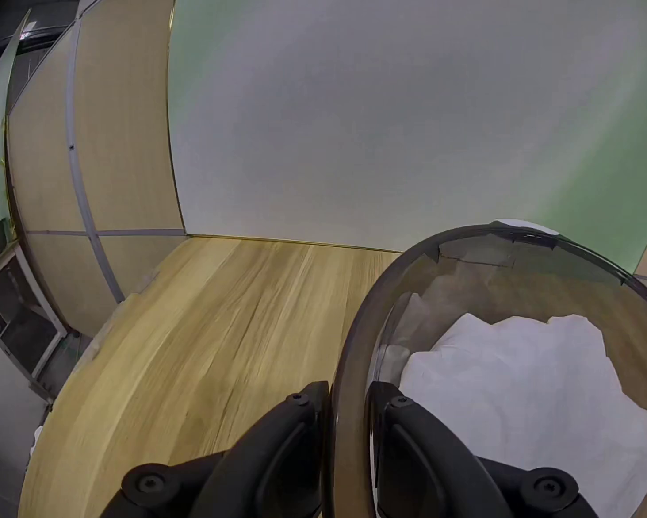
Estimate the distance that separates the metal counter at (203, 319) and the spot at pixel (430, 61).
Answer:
I don't see the metal counter anywhere in the frame.
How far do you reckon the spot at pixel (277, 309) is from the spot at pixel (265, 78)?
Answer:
Approximately 347 millimetres.
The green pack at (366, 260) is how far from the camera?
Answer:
I can't find the green pack in this picture.
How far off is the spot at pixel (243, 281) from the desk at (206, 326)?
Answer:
I get 99 millimetres.
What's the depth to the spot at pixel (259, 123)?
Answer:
Estimated at 364 millimetres.
